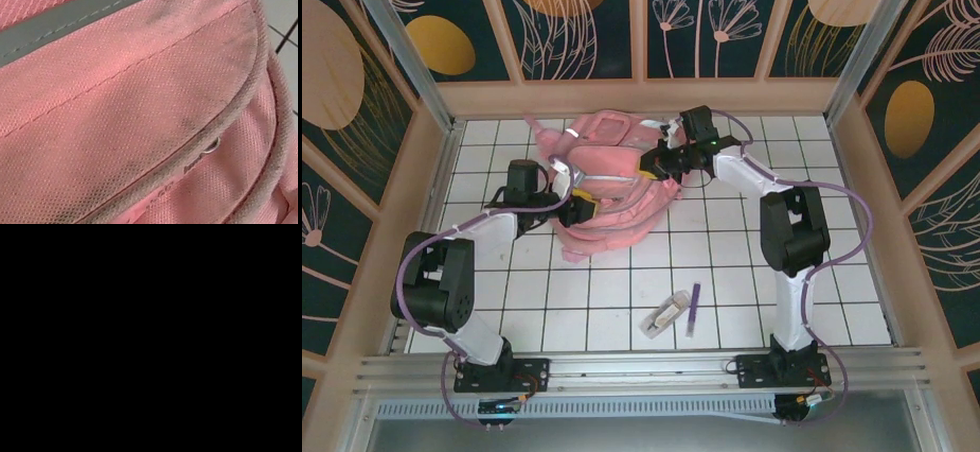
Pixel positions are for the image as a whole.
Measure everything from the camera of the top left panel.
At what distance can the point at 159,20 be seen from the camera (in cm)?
12.1

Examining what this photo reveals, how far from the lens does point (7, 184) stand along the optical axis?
94 millimetres

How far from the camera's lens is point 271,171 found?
0.402 ft

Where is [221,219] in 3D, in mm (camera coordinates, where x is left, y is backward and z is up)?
(-22, -118, -33)

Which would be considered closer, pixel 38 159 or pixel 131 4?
pixel 38 159

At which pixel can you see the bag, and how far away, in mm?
[30,99], 103 mm

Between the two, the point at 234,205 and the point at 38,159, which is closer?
the point at 38,159

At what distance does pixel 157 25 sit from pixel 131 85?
0.022 m

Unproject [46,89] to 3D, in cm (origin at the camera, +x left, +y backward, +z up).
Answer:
(2.9, -10.5, 0.6)

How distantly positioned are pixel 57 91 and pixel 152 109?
2.8 centimetres

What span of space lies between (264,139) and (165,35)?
0.046m

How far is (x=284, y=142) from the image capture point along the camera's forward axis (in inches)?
4.98

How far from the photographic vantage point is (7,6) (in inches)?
4.45

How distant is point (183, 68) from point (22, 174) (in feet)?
0.187

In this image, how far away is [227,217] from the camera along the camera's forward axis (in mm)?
117

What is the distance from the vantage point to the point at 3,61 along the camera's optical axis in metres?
0.105

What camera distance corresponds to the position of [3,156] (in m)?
0.096
